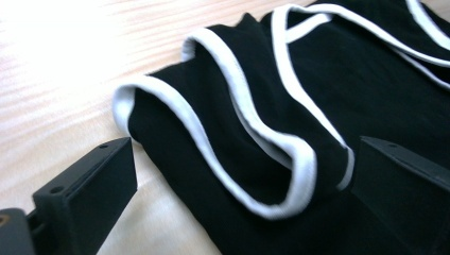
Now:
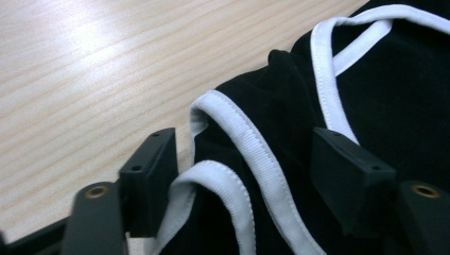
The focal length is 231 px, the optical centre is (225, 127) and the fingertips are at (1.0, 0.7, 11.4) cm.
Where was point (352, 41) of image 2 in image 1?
[300, 22]
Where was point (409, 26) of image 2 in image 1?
[339, 19]
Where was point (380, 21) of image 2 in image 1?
[321, 13]
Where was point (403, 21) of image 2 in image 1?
[336, 16]
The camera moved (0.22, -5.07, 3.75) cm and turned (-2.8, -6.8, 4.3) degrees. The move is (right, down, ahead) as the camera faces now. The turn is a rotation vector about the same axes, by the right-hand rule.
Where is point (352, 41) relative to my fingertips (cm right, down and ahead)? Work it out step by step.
Match in image 1: (300, 22)
Lens distortion: small
Without the rotation = (300, 22) rotated by (2.8, 6.8, -4.3) degrees = (325, -4)
Parallax in y = -4 − 41 = -45 px
Pixels from centre = -4 − 127 = -131 px
Depth = (focal length × move down − pixels from centre × move ahead) / parallax = (231 × (-5.07) − (-131) × 3.75) / (-45) = (-1171.17 − (-491.25)) / (-45) = -679.92 / (-45) = 15.1 cm
Right of the camera = (x − centre x) × depth / focal length = (352 − 225) × 15.1 / 231 = 8.3 cm
Down from the camera = (y − centre y) × depth / focal length = (41 − 127) × 15.1 / 231 = -5.6 cm
Offset = (right, down, depth) − fingertips = (8.3, -5.6, 15.1) − (1.0, 0.7, 11.4) = (7.3, -6.3, 3.7) cm
Is that point where the fingertips would close? no
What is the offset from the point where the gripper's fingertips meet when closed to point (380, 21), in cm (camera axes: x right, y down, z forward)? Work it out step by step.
Match in image 1: (321, 13)
Lens distortion: small
Without the rotation = (321, 13) rotated by (2.8, 6.8, -4.3) degrees = (348, -17)
Parallax in y = -17 − 21 = -38 px
Pixels from centre = -17 − 127 = -144 px
Depth = (focal length × move down − pixels from centre × move ahead) / parallax = (231 × (-5.07) − (-144) × 3.75) / (-38) = (-1171.17 − (-540)) / (-38) = -631.17 / (-38) = 16.6 cm
Right of the camera ≈ 11.3 cm
Down from the camera ≈ -7.7 cm
Offset = (right, down, depth) − fingertips = (11.3, -7.7, 16.6) − (1.0, 0.7, 11.4) = (10.3, -8.4, 5.2) cm
Is that point where the fingertips would close? no
